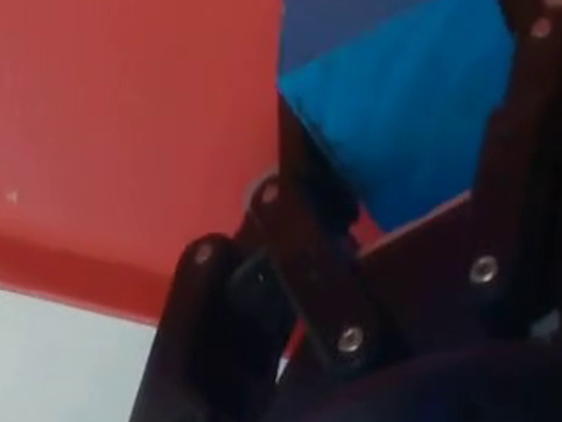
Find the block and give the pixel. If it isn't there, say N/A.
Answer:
[398, 83]
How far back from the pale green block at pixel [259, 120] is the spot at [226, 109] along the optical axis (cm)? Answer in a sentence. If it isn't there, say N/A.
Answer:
N/A
